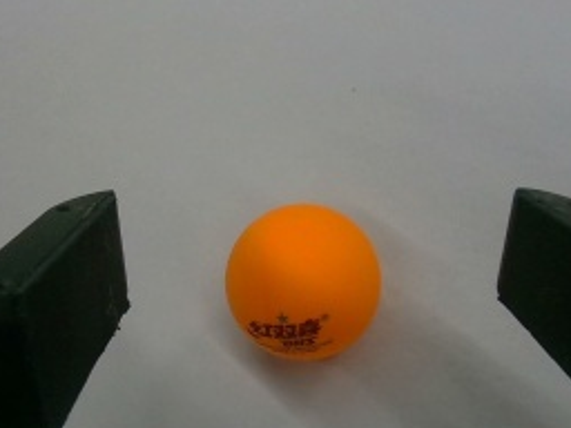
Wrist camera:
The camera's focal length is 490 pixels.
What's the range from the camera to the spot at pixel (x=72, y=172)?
188 millimeters.
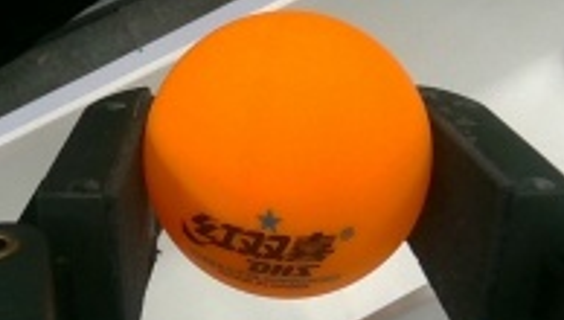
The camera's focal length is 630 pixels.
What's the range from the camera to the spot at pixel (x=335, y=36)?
98 millimeters.
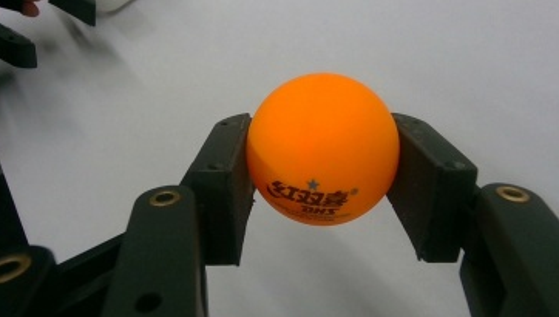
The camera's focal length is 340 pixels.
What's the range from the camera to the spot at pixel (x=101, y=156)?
238 millimeters.
